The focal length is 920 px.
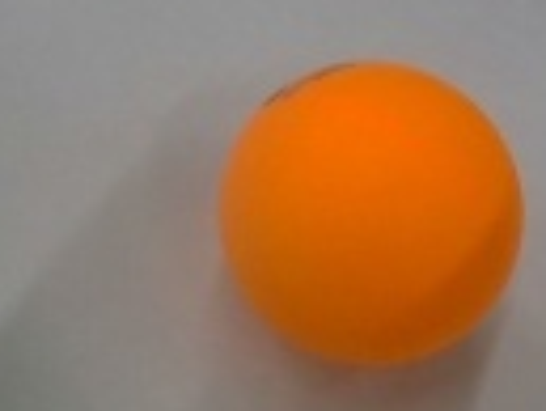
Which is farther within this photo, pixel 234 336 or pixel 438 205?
pixel 234 336

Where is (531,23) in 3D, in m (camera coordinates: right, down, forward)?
(0.052, -0.037, 0.187)

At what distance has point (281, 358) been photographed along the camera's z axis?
5.38 inches

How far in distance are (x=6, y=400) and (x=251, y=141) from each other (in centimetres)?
4.8

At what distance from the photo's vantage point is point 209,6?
171 millimetres

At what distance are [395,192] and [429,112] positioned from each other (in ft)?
0.041

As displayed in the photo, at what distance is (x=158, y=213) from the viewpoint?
0.475 feet

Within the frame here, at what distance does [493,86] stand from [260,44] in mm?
45

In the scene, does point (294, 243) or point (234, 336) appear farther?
point (234, 336)

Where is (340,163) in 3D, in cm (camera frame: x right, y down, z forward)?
(0.8, -0.5, 11.2)

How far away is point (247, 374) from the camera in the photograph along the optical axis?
0.440 feet

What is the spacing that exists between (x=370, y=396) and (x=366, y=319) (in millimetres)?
24

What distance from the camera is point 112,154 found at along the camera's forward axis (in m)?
0.149

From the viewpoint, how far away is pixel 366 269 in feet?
0.370

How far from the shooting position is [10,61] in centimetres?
15.4

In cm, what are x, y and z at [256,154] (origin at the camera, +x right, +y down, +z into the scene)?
(-0.2, -0.7, 11.7)

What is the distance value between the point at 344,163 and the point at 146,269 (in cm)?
4.2

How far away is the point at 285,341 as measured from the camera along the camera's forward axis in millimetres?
138

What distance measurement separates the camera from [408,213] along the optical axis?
0.112 meters
